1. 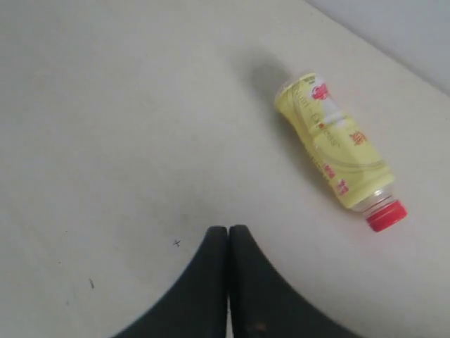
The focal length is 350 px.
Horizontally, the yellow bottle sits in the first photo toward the right.
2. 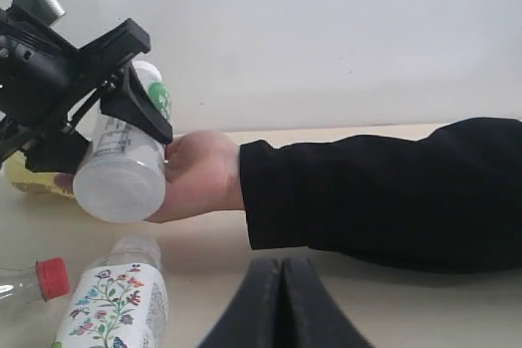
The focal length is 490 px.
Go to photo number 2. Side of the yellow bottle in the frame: left.
